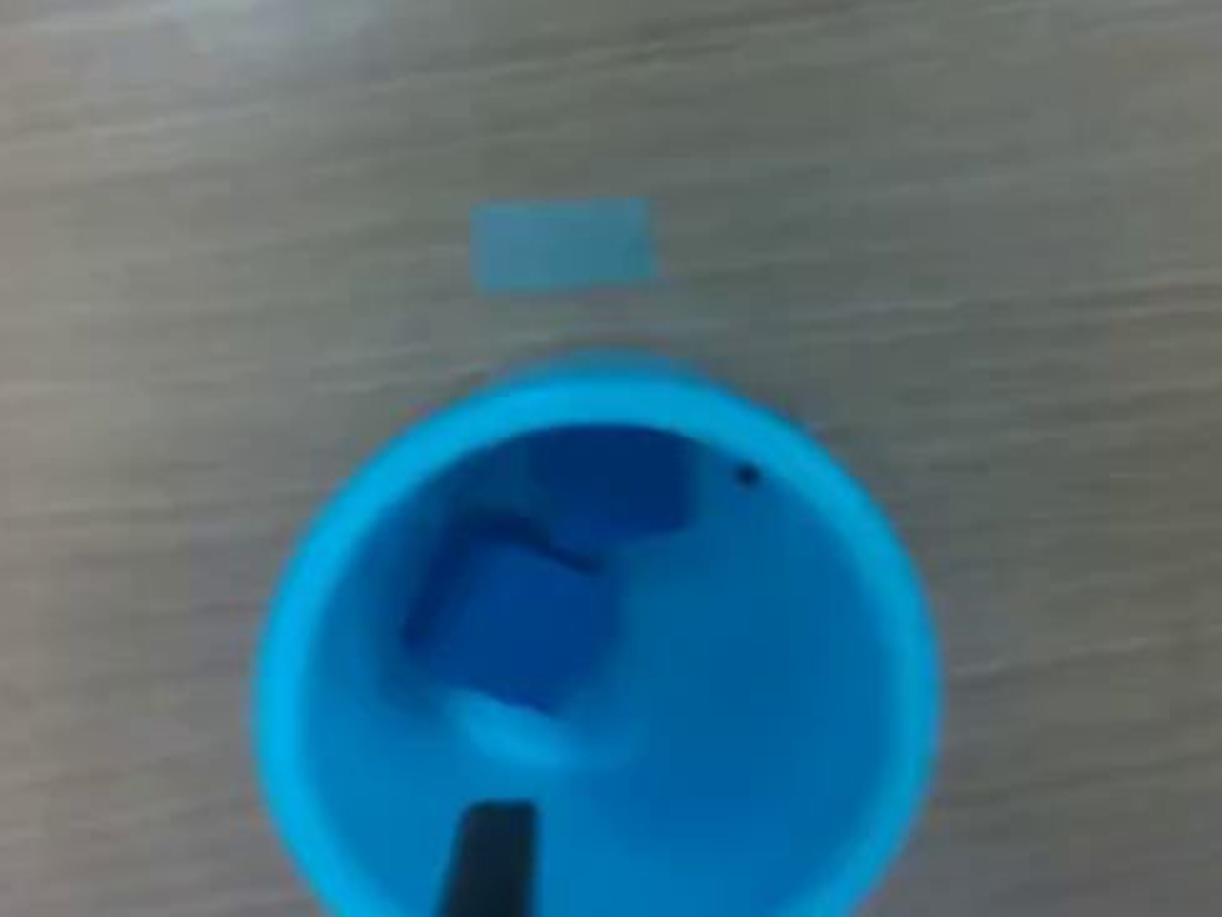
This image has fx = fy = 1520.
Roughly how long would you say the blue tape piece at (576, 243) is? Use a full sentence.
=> The actual length of the blue tape piece at (576, 243) is close to 1.3 inches.
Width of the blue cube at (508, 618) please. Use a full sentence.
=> Side to side, the width of the blue cube at (508, 618) is about 1.4 inches.
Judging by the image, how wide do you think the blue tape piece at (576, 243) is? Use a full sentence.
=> For the blue tape piece at (576, 243), the width is 0.6 inches.
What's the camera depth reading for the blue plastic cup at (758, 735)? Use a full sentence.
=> Seen from the camera, the blue plastic cup at (758, 735) lies at a depth of 11.0 inches.
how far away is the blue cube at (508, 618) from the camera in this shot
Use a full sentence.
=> Relative to the camera, the blue cube at (508, 618) sits at a depth of 10.8 inches.
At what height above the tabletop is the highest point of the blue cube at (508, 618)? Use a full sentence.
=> The top of the blue cube at (508, 618) is 0.9 inches above the tabletop.
